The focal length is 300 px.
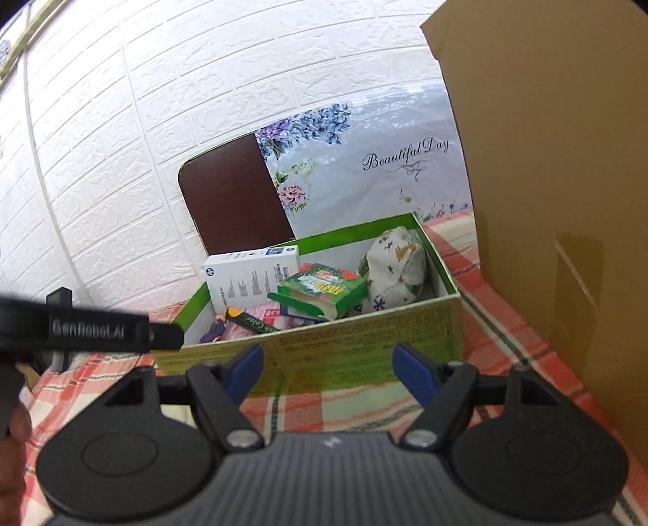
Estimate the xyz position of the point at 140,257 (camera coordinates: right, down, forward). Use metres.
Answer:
(-0.400, -0.045, 0.536)

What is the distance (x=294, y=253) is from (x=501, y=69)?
0.27 meters

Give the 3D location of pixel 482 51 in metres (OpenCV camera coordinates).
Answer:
(0.101, -0.153, 0.139)

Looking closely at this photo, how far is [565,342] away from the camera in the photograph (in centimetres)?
16.4

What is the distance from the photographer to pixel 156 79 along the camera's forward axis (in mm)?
403

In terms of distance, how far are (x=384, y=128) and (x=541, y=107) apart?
0.39m

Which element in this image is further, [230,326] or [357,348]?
[230,326]

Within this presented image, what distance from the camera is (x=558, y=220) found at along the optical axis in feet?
0.47

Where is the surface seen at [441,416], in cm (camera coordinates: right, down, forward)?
(2.6, 3.3, 6.3)

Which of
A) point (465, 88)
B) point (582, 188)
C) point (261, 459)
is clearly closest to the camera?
point (261, 459)

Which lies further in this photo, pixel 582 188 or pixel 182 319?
pixel 182 319

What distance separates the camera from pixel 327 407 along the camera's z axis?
0.714ft

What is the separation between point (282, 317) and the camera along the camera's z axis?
0.31 metres

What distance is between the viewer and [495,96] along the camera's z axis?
0.16 meters

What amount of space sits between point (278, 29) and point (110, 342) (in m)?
0.56

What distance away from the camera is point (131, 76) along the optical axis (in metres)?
0.39

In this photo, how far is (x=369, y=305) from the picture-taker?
27.3cm

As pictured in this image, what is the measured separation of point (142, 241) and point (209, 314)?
310mm

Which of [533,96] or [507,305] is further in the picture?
[507,305]

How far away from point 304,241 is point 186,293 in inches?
12.95

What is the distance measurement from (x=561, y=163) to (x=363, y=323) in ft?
0.53

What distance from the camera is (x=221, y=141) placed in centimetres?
47.1

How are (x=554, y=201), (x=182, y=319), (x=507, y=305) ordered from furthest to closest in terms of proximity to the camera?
(x=182, y=319) > (x=507, y=305) > (x=554, y=201)
